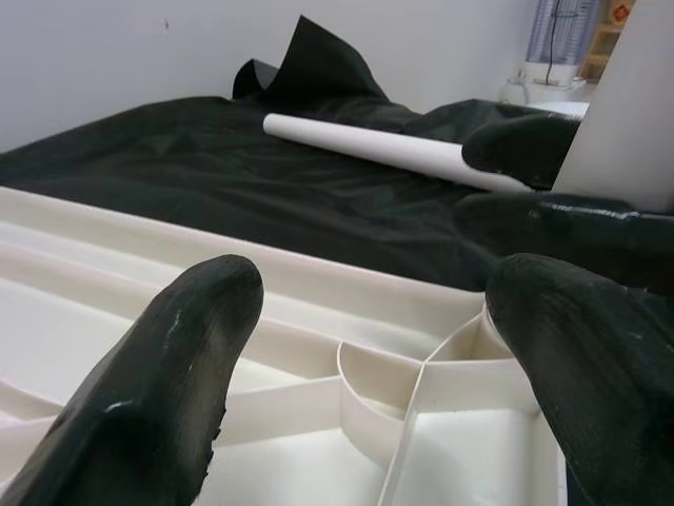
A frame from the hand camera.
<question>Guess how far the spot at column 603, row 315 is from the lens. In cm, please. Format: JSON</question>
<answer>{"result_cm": 6.5}</answer>
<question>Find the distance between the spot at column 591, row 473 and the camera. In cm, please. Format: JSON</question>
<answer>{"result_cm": 6.6}</answer>
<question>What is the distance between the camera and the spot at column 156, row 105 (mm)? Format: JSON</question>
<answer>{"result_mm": 600}</answer>
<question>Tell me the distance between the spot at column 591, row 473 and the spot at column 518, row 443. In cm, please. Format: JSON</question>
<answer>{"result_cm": 12.0}</answer>
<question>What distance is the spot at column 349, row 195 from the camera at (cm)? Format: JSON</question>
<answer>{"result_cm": 39.5}</answer>
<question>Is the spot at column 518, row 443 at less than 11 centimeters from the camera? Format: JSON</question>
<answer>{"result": false}</answer>
